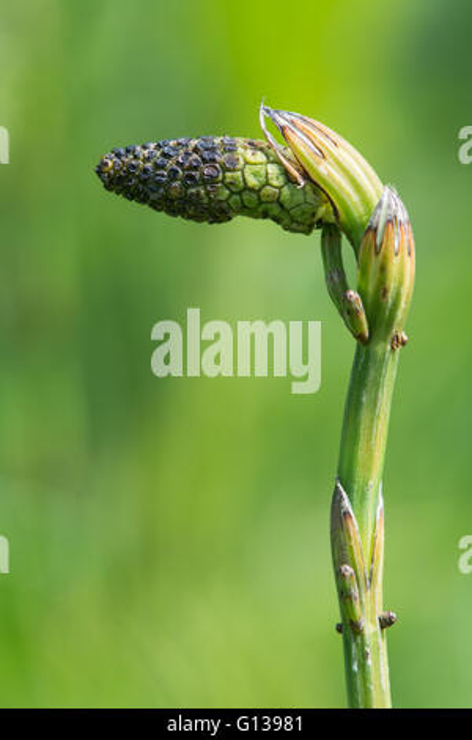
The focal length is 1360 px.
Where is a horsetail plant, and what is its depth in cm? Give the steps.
Position in the image: (365, 314)
Edges: (261, 111), (389, 706)
Span in the image = sqrt((389 - 261)^2 + (706 - 111)^2) = 609 px
True span ≈ 6.2 cm
Distance from the camera = focal length * true span / span in the image = 1360 * 6.2 / 609 = 13.8 cm
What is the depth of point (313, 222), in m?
0.144
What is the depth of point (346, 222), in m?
0.140
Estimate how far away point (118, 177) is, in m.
0.141
